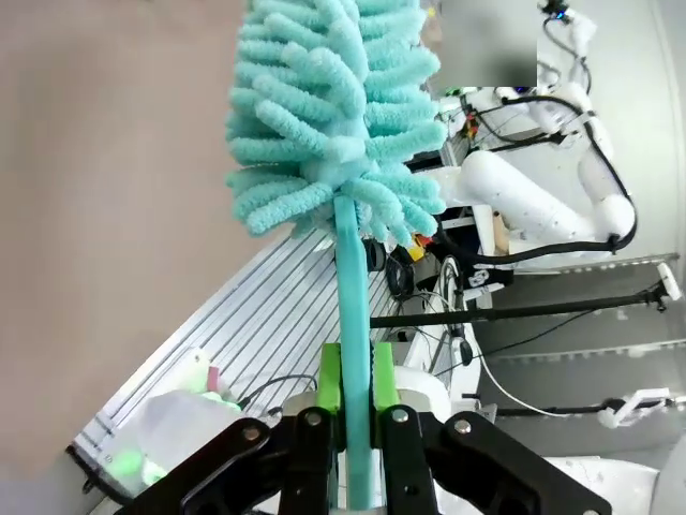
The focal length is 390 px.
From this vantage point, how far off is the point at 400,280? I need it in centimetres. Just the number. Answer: 121
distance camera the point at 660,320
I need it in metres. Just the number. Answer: 2.86
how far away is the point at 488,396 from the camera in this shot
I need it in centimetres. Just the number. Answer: 316
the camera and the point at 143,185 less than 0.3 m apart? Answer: no
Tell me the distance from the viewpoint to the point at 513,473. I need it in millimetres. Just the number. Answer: 76
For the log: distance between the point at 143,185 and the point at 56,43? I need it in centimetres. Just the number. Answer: 19
